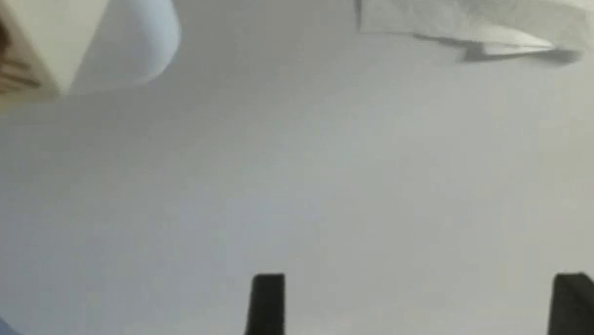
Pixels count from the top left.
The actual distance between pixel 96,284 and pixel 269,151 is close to 19.6 cm.
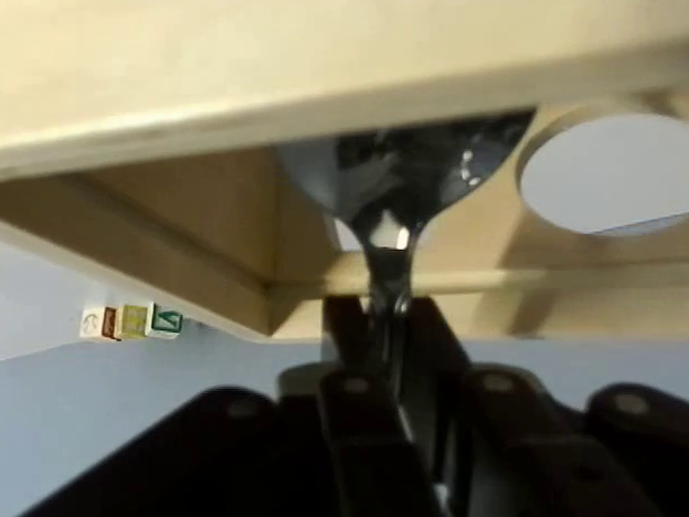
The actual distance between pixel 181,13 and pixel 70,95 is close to 1.8 cm.
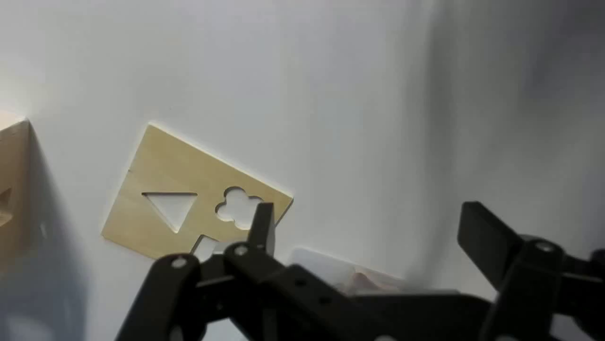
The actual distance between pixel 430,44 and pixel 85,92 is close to 26.1 cm.
